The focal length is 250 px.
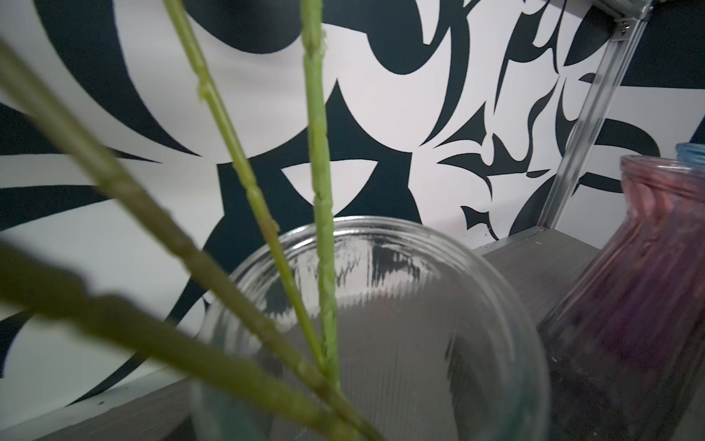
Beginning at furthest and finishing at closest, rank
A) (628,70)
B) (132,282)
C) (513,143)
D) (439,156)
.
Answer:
(628,70) > (513,143) > (439,156) > (132,282)

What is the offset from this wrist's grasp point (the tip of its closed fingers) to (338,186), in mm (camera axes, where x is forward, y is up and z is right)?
(199, 78, -26)

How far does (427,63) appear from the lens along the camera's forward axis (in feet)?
0.97

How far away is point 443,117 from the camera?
0.34m

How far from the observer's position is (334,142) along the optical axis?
10.65 inches

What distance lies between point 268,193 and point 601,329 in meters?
0.30

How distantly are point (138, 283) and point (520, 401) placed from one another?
0.29 metres

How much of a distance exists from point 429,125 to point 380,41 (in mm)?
120

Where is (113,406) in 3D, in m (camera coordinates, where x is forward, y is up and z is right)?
(0.206, -0.152, -0.207)

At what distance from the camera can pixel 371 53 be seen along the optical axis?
256mm

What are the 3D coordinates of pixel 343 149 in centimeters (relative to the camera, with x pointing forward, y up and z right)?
(27.9, 6.5, -2.0)

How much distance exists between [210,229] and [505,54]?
17.42 inches

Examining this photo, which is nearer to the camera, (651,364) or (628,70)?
(651,364)

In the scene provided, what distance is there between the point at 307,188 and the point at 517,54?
371mm

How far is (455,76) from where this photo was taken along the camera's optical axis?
0.33 meters

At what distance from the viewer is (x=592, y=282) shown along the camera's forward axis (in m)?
0.20

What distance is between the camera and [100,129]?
17.4cm

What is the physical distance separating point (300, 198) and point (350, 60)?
142 millimetres

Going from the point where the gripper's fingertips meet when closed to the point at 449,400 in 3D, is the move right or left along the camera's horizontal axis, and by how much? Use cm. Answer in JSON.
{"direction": "right", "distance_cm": 4.5}

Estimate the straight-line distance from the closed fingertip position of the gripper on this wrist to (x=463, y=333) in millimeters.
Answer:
76

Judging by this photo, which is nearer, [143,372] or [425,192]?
[143,372]

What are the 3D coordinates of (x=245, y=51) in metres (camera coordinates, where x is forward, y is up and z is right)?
(0.200, 0.121, -0.095)

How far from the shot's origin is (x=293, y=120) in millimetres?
240

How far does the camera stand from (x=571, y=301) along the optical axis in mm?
212

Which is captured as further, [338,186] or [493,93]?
[493,93]

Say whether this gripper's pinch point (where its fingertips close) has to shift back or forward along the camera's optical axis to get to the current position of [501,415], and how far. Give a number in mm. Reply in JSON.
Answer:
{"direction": "back", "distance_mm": 35}

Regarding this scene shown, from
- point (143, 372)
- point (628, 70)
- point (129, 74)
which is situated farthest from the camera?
point (628, 70)
